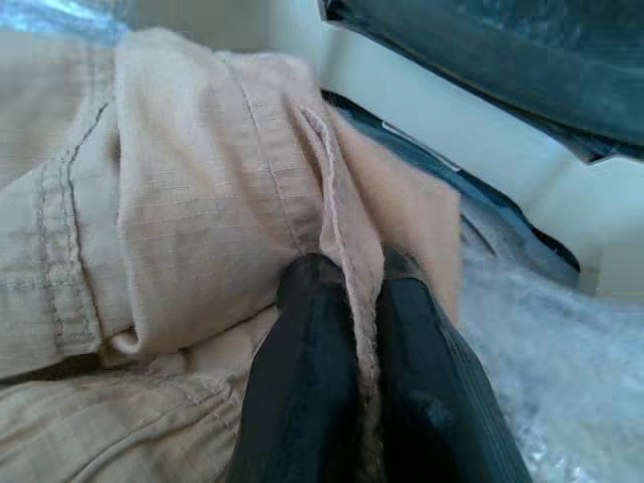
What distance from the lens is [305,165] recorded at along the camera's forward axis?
9.5cm

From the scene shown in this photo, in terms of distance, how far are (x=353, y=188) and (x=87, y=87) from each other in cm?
8.2

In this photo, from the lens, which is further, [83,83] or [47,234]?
[83,83]

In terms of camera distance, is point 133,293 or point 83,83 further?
point 83,83

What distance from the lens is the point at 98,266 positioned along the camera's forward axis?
0.083 m

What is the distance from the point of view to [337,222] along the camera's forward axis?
0.080 metres

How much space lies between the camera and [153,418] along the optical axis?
0.075m

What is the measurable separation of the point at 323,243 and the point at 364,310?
21 millimetres

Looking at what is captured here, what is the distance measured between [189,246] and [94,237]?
0.021 meters

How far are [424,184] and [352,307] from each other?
4.8cm

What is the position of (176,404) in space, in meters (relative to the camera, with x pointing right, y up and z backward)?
(-0.028, -0.032, -0.078)

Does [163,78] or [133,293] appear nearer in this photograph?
[133,293]

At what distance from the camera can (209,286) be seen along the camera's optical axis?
3.44 inches

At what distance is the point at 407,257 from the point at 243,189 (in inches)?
1.55

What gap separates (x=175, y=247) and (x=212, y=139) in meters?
0.027

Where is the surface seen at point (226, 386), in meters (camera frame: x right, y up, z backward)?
(-0.021, -0.032, -0.087)

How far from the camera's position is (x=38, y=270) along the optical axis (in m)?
0.081

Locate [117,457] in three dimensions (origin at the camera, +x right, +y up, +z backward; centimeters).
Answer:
(-3.4, -3.6, -6.6)

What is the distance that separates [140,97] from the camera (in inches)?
3.77

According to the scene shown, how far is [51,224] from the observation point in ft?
0.277

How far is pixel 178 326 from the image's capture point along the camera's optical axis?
87mm
